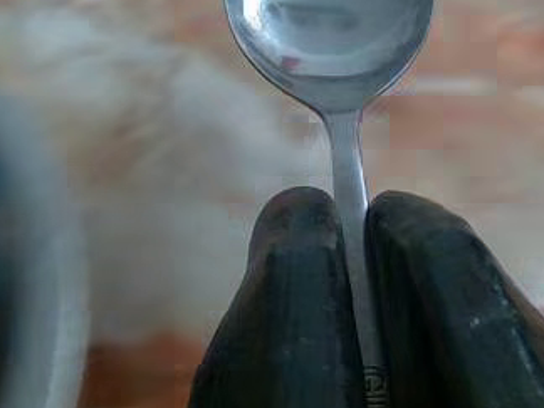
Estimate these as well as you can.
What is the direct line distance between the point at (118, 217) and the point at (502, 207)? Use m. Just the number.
0.102

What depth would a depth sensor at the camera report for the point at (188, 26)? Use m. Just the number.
0.236

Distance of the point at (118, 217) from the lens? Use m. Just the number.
0.177

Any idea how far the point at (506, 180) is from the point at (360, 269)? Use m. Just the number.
0.113

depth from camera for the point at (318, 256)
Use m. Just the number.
0.071

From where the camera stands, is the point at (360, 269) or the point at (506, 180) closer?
point at (360, 269)

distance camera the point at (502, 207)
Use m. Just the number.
0.183

